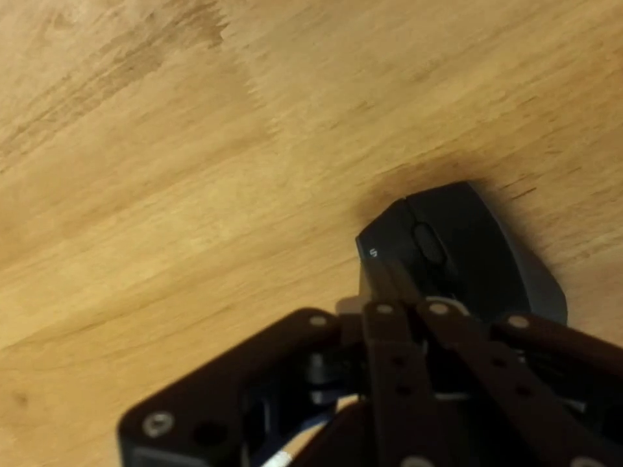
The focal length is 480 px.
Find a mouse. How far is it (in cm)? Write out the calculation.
Location: (440, 250)
Edge pixels: (357, 248), (534, 253)
Size in pixels = sqrt((534 - 357)**2 + (253 - 248)**2) = 177 px
True size ~ 7.3 cm
Distance = focal length * true size / size in pixels = 480 * 7.3 / 177 = 19.8 cm
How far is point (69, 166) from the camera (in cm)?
23.3
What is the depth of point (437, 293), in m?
0.190
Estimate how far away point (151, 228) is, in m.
0.236
